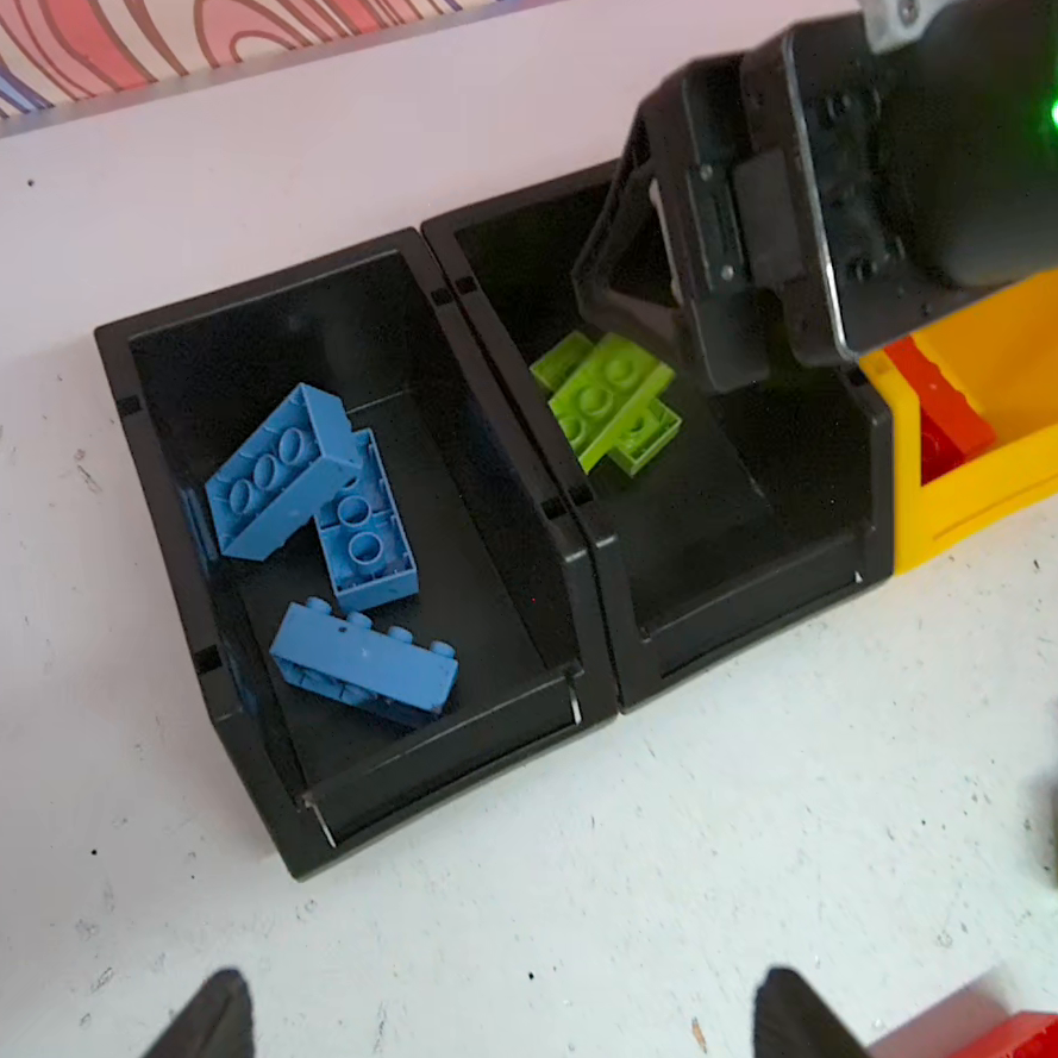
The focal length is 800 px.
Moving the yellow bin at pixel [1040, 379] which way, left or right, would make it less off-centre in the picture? Left.
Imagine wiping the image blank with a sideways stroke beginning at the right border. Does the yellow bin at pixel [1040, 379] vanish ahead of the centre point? Yes.
